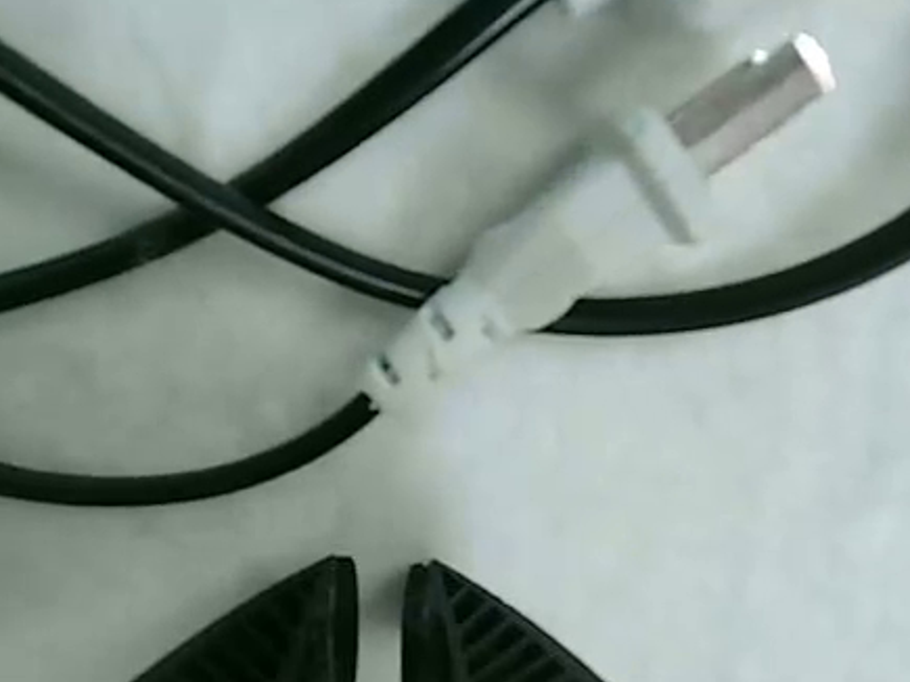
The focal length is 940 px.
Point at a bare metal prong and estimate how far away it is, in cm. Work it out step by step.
Position in the image: (749, 86)
Opposite edges: (687, 146), (822, 50)
Apparent size = sqrt((822 - 687)**2 + (146 - 50)**2) = 166 px
Real size ~ 1.5 cm
Distance = focal length * real size / apparent size = 940 * 1.5 / 166 = 8.5 cm
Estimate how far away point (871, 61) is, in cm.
10.3
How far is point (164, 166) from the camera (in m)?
0.09
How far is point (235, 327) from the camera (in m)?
0.11
